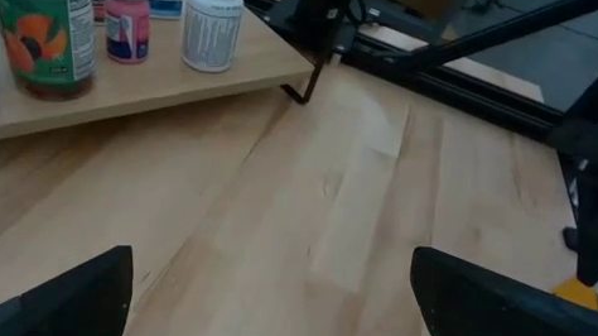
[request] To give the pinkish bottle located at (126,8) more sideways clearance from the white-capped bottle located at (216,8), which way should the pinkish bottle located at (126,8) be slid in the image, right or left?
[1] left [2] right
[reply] 1
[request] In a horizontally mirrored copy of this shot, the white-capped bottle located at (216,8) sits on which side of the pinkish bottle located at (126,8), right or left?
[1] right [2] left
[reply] 2
